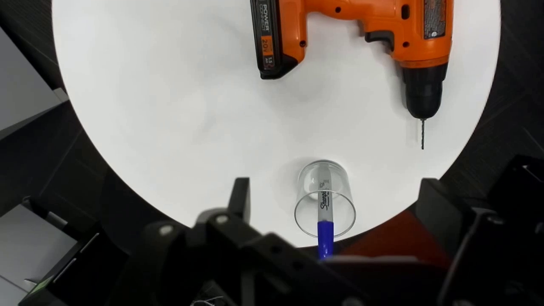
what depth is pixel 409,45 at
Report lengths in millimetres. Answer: 350
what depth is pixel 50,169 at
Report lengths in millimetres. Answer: 1378
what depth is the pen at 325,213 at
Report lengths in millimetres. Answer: 434
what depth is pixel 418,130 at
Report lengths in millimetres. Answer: 447
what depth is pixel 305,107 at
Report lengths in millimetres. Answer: 450
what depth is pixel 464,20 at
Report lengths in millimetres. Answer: 381
